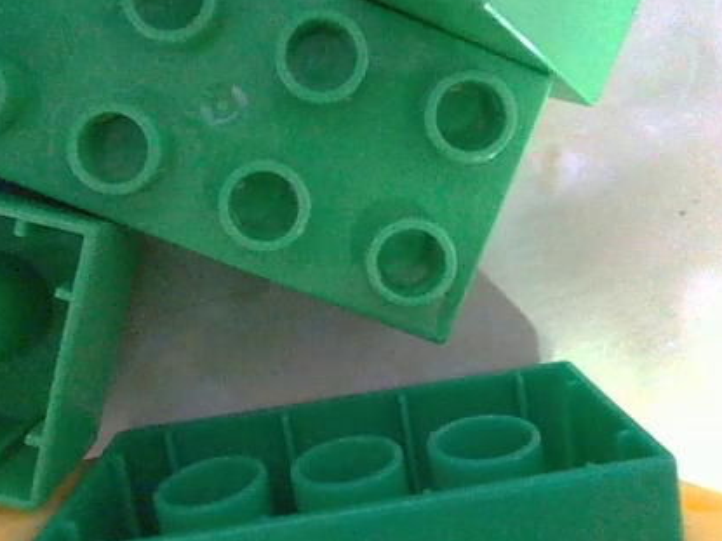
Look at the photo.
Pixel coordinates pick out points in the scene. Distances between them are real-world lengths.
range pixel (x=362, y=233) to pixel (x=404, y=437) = 3 centimetres
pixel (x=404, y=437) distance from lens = 9 centimetres
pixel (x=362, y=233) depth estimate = 7 centimetres
